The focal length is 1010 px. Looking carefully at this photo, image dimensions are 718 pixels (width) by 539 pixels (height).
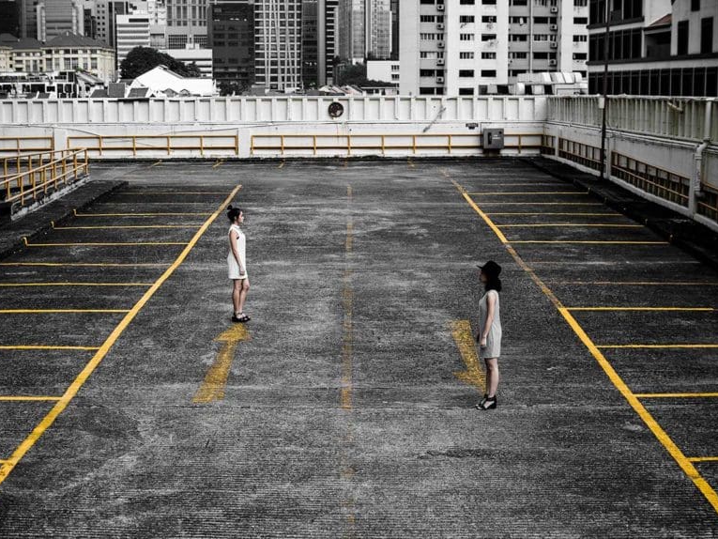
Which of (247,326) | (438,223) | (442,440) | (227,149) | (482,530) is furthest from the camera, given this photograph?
(227,149)

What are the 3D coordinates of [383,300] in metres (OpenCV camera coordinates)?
(0.45, 0.57, 18.83)

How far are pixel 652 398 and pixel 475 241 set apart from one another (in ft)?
39.0

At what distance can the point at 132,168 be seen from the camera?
43.6 meters

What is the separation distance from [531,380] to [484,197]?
62.8ft

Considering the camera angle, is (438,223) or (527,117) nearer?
(438,223)

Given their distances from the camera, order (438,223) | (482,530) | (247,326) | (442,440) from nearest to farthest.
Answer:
(482,530)
(442,440)
(247,326)
(438,223)

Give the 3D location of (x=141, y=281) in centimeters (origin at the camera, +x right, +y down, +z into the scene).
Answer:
(-439, 24, 2040)

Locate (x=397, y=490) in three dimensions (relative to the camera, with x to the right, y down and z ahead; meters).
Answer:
(0.38, 2.19, 10.05)

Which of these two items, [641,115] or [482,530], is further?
[641,115]

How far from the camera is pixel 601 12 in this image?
228ft

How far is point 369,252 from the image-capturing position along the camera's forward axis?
928 inches

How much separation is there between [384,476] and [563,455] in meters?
2.07

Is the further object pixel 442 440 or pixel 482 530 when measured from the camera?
pixel 442 440

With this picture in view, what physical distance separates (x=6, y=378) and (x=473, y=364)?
6583mm

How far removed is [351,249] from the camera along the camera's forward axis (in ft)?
78.4

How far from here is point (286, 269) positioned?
21593 millimetres

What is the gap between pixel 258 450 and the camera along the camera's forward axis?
1118 centimetres

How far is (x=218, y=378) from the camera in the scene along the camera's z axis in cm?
1402

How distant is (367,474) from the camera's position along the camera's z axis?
1050 cm

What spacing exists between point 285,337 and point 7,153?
39342 mm

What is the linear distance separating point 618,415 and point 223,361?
5.72 metres

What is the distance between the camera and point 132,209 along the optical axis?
97.7ft
